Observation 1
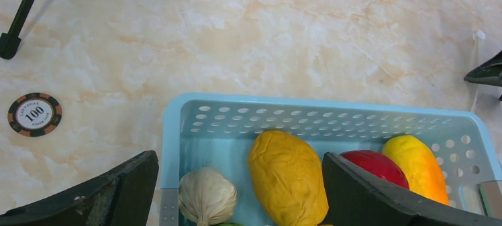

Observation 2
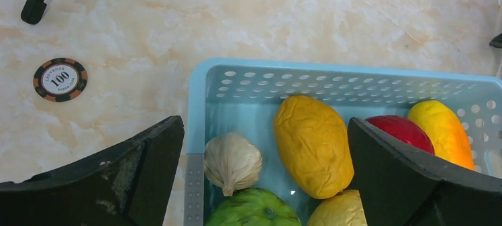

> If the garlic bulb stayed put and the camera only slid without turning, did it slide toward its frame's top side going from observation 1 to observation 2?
no
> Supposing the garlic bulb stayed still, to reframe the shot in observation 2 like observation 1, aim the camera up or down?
up
